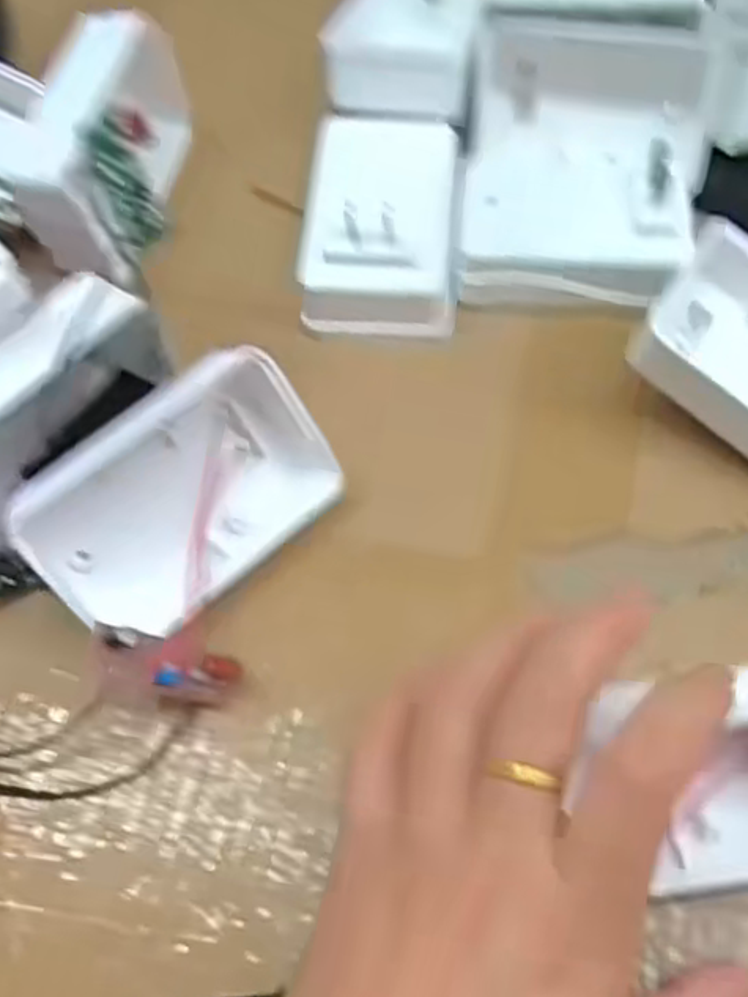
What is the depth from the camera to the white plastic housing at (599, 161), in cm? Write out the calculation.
Opposite edges: (582, 21), (582, 306)
Real size across the view ≈ 10.7 cm
Size in pixels = 306 − 21 = 285 px
Focal length ≈ 990 px
Depth = focal length × real size / size in pixels = 990 × 10.7 / 285 = 37.2 cm
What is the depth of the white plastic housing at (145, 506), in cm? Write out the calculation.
Opposite edges: (51, 592), (305, 408)
Real size across the view ≈ 9.6 cm
Size in pixels = √((305 − 51)² + (592 − 408)²) = 314 px
Depth = focal length × real size / size in pixels = 990 × 9.6 / 314 = 30.3 cm
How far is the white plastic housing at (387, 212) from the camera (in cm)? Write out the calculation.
Opposite edges: (378, 118), (378, 337)
Real size across the view ≈ 8.1 cm
Size in pixels = 337 − 118 = 219 px
Depth = focal length × real size / size in pixels = 990 × 8.1 / 219 = 36.6 cm
